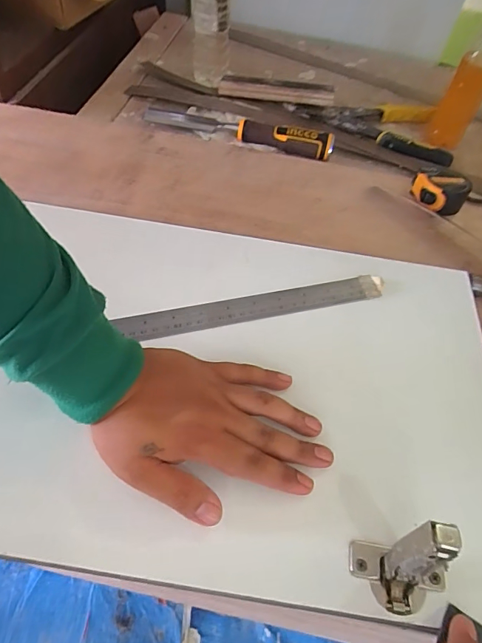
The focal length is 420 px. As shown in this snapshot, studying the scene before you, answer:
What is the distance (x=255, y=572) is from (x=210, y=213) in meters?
0.368

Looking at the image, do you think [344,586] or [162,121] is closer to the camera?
[344,586]

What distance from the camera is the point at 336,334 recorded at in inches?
15.43

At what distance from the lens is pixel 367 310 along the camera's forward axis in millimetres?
411

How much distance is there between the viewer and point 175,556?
0.272 metres

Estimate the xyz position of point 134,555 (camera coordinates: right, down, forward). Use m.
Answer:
(-0.068, 0.149, 0.270)

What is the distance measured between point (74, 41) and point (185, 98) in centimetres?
23.8

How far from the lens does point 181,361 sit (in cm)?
32.7

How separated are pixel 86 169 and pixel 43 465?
372 mm

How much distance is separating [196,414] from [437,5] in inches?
42.04

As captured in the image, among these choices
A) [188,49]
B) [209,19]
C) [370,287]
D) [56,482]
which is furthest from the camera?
[188,49]

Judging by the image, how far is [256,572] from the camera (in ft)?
0.900

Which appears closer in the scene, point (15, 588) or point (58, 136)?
point (58, 136)

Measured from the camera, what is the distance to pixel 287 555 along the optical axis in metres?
0.282

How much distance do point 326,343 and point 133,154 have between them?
1.179ft

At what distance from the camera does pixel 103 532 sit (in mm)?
276

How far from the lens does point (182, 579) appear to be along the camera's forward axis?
0.872 feet

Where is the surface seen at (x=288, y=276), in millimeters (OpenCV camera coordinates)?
(48, -45, 422)

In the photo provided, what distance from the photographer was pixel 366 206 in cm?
54.3

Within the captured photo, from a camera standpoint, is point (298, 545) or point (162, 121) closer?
point (298, 545)

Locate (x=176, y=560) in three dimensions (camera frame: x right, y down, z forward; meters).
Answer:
(-0.041, 0.153, 0.271)

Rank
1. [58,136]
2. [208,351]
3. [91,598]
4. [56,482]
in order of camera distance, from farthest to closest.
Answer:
[91,598]
[58,136]
[208,351]
[56,482]

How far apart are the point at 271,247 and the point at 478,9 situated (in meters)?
0.797
